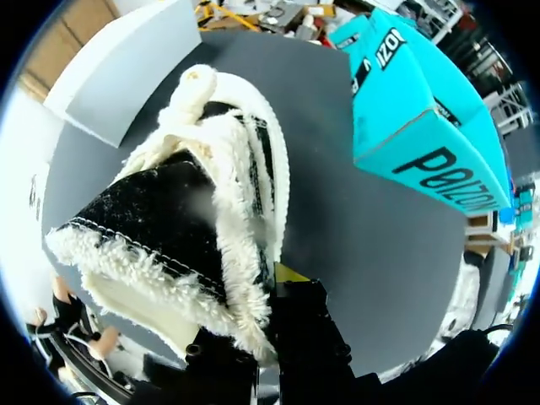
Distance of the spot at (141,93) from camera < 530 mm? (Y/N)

Y.

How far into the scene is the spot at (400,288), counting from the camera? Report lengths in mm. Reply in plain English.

Its depth is about 207 mm.

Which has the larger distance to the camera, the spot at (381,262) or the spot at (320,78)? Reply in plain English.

The spot at (320,78) lies farther out.

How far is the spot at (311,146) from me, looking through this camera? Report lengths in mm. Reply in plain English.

233 mm, roughly.

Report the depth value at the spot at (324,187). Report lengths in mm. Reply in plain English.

The depth is 225 mm.

